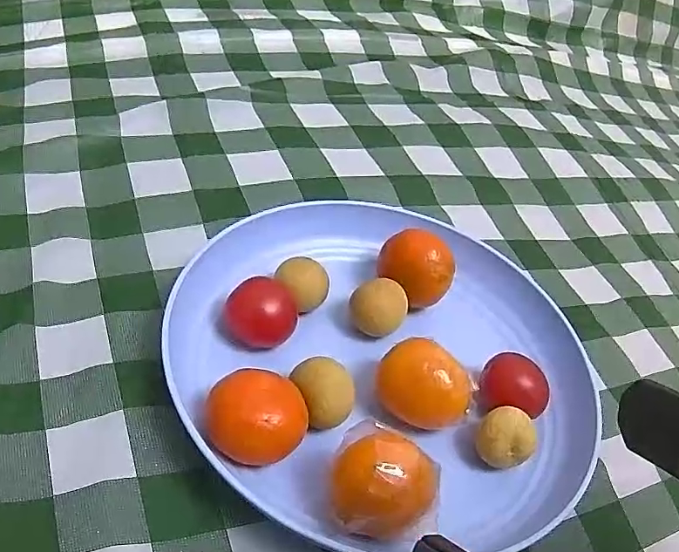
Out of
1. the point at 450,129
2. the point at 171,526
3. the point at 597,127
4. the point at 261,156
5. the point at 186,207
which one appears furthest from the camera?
the point at 597,127

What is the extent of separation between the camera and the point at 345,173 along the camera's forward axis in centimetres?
39.1

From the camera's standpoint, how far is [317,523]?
22.1 cm

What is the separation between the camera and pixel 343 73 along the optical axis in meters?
0.486

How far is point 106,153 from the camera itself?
0.362 meters

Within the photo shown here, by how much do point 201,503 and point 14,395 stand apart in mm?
90

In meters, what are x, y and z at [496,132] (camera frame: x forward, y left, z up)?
(0.476, -0.121, 0.110)

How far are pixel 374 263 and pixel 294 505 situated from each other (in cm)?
14.4

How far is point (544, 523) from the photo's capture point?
22.5 centimetres

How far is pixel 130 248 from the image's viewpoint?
1.027ft

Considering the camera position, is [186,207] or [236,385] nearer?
[236,385]

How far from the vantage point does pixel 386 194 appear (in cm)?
38.5

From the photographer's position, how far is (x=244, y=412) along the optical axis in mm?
226

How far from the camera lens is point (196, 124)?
0.399m

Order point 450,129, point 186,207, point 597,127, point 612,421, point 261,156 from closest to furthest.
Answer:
point 612,421 < point 186,207 < point 261,156 < point 450,129 < point 597,127

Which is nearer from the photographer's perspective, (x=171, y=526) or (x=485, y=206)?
(x=171, y=526)

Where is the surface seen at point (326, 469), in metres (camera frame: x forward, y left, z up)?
(0.240, 0.004, -0.073)

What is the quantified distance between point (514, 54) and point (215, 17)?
274 mm

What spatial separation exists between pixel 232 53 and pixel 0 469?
36.5 cm

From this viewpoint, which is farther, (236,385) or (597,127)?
(597,127)

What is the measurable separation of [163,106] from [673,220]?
0.387m

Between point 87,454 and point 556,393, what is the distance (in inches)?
8.18

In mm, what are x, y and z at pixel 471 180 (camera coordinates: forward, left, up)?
(421, -88, 64)
